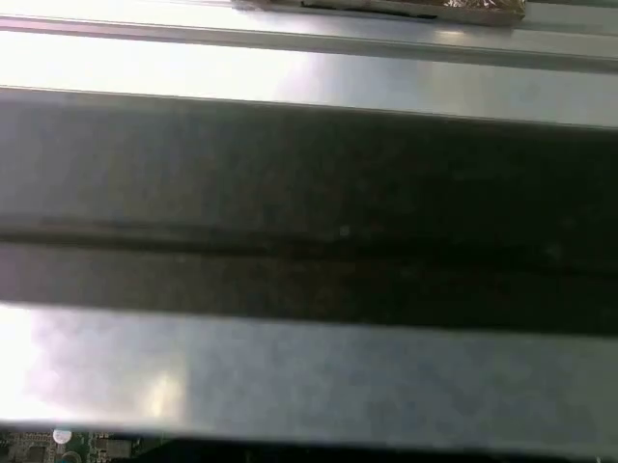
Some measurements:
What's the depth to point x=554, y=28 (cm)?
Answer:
20.9 cm from the camera.
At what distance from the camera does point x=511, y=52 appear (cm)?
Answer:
About 20.7 cm from the camera.
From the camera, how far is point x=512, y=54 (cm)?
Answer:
Looks like 20.7 cm.
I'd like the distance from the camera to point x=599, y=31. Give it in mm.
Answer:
The depth is 209 mm.
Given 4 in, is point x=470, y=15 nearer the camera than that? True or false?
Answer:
False.
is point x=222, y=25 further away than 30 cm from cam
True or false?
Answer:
False.
